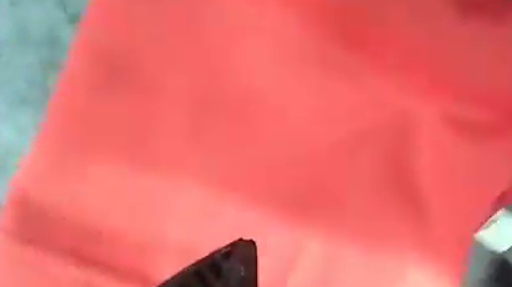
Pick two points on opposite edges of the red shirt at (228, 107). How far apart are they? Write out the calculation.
Physical span ≈ 15.2 cm
Opposite edges: (72, 41), (489, 217)
Span in the image = √((489 − 72)² + (217 − 41)²) = 453 px
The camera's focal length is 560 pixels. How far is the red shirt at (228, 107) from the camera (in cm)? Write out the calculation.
Distance = focal length × physical span ÷ span in the image = 560 × 15.2 ÷ 453 = 18.8 cm
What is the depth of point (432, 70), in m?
0.169
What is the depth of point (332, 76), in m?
0.173
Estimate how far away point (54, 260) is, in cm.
21.4
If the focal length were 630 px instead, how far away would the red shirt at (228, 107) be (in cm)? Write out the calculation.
Distance = focal length × physical span ÷ span in the image = 630 × 15.2 ÷ 453 = 21.1 cm
